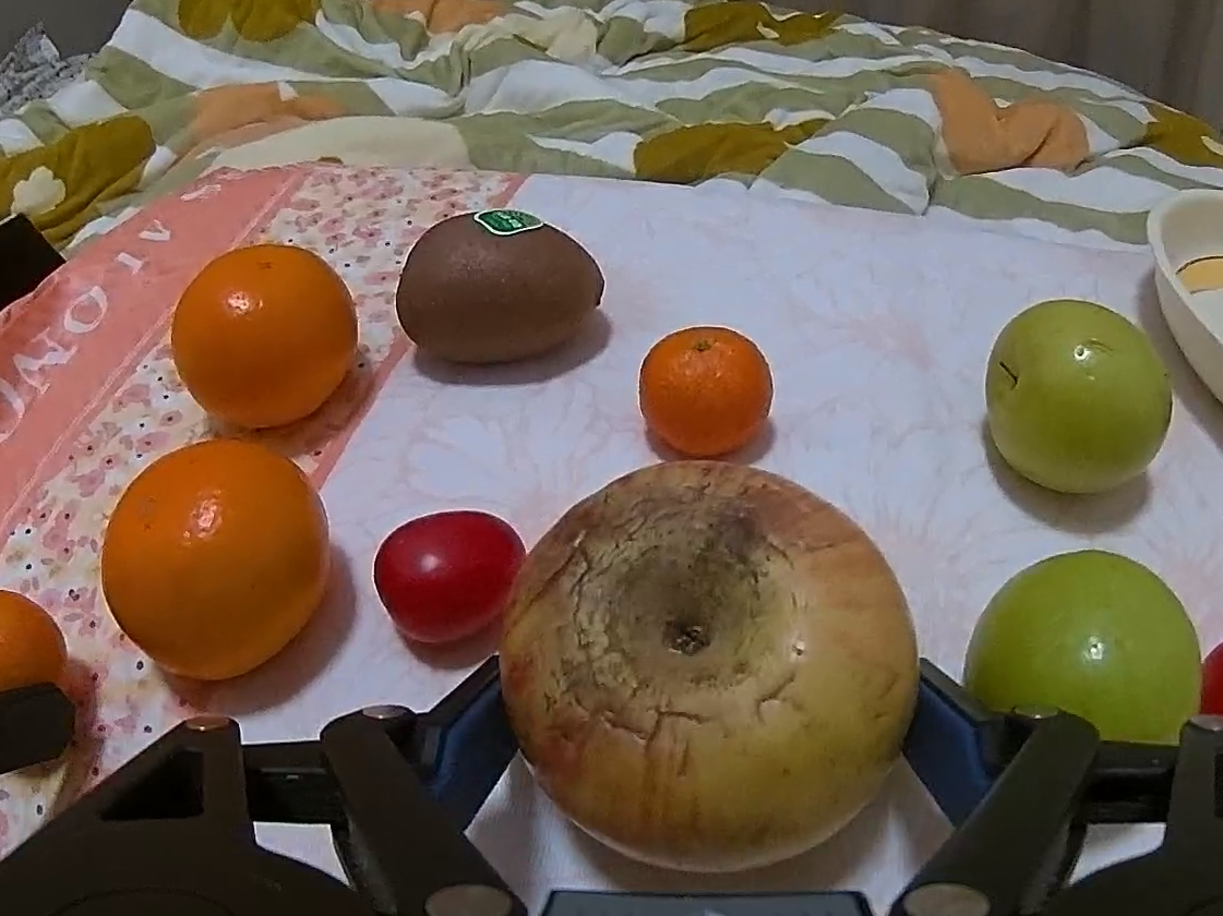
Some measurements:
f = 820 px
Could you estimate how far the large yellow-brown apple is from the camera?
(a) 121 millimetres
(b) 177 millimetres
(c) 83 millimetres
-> (a) 121 millimetres
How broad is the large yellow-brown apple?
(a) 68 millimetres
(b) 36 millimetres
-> (a) 68 millimetres
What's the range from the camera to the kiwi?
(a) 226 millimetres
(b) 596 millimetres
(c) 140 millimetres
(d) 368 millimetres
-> (a) 226 millimetres
